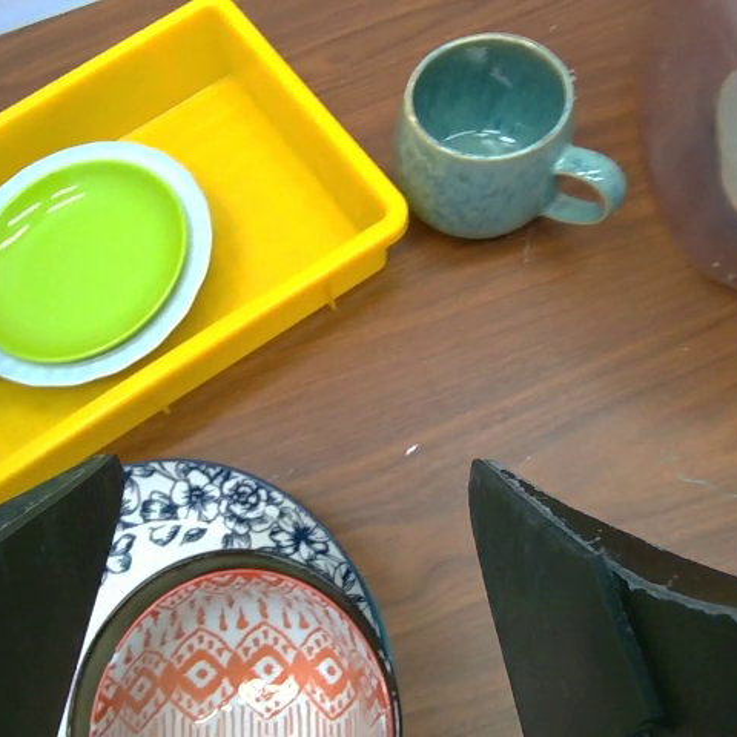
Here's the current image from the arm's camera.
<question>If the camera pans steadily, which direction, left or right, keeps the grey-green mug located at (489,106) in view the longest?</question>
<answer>Right.</answer>
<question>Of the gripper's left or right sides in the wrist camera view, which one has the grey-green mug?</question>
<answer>Right.</answer>
